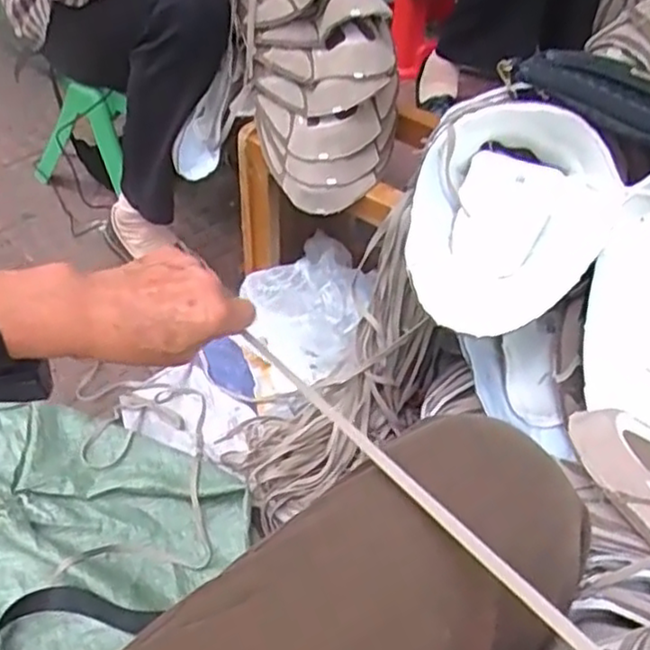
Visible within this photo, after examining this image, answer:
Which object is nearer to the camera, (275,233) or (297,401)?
(297,401)

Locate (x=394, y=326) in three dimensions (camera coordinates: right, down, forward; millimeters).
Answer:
(85, 2, 841)

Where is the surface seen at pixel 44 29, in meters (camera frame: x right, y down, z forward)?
(-0.441, -0.465, 1.085)

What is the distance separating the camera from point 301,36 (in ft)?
2.842

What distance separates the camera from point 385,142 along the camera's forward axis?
2.856 ft

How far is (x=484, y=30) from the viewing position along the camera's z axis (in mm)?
1567

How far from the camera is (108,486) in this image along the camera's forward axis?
861mm

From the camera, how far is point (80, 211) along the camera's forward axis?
4.285 feet

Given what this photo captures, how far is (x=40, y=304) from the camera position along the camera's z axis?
1.275 feet

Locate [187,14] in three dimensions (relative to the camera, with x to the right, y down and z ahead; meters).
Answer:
(-0.177, -0.401, 0.892)

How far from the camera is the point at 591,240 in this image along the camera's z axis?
651mm

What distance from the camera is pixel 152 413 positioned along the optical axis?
0.963 meters

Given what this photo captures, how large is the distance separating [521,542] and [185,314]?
23.5 cm

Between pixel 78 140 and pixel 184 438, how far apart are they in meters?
0.718

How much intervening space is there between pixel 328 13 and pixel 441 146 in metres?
0.279

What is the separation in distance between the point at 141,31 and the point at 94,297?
2.027ft

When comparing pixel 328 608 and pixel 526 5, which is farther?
pixel 526 5

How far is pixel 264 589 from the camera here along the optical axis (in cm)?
35.5

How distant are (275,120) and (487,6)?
895 millimetres

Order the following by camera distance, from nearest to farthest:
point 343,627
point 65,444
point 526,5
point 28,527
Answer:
point 343,627, point 28,527, point 65,444, point 526,5

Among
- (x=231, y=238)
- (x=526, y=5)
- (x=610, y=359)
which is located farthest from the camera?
(x=526, y=5)

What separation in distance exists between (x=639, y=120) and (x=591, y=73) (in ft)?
0.209

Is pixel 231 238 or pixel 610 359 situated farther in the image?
pixel 231 238
